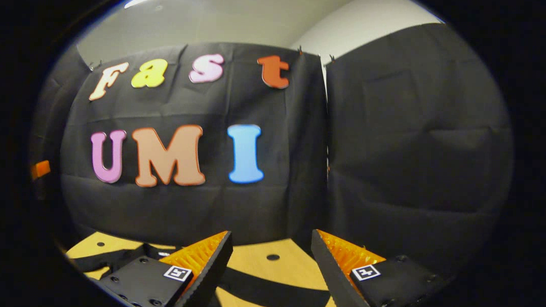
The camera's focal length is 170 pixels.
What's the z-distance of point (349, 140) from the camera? About 76.6 centimetres from the camera.
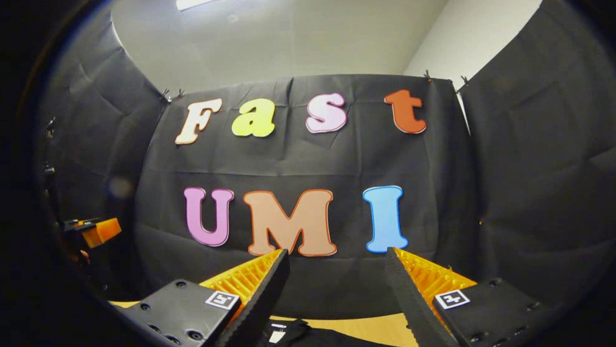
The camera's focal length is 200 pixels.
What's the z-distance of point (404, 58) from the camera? About 159.4 centimetres from the camera.
